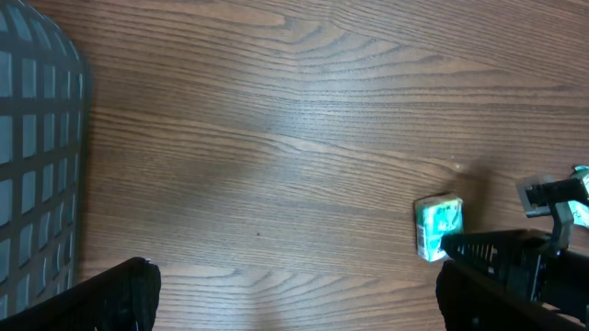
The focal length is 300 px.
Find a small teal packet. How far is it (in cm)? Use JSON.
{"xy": [438, 210], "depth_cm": 35.0}
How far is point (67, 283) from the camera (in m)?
0.287
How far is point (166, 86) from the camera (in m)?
0.302
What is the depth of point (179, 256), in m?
0.337
